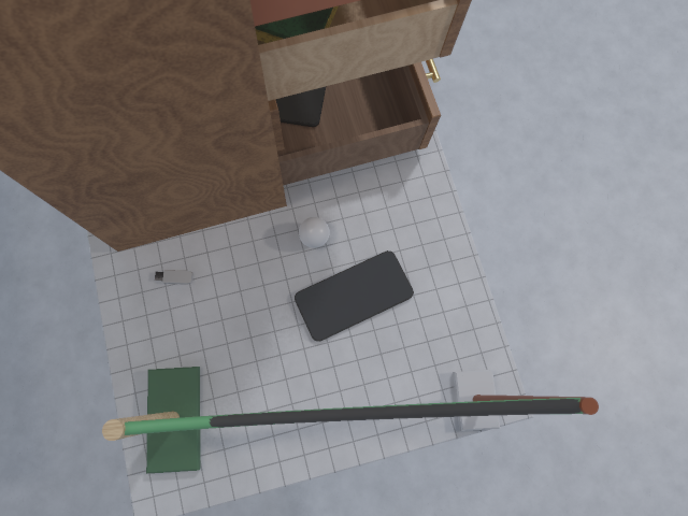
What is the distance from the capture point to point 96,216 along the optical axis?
62.7cm

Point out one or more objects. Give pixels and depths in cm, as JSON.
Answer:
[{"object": "phone", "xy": [353, 296], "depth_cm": 75.0}, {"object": "ball", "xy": [314, 232], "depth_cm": 73.4}, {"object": "USB stick", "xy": [174, 276], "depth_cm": 74.6}]

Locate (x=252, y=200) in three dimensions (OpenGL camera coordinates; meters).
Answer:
(-0.123, 0.077, -0.724)

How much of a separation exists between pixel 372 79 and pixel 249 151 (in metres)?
0.31

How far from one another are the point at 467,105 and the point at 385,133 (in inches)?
47.11

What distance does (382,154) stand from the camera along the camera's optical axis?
0.78m

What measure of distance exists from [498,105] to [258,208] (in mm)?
1298

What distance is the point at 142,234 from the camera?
2.378ft

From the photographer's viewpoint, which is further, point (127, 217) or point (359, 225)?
point (359, 225)

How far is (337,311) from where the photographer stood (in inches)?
29.29

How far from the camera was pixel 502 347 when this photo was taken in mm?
750

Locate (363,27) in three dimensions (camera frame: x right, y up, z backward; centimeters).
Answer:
(1.7, 20.4, -48.2)

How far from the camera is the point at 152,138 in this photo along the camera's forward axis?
501mm

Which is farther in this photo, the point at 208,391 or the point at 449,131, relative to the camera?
the point at 449,131

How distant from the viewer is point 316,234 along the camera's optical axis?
73.5cm

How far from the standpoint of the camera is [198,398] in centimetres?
70.5

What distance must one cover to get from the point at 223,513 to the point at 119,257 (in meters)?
1.01
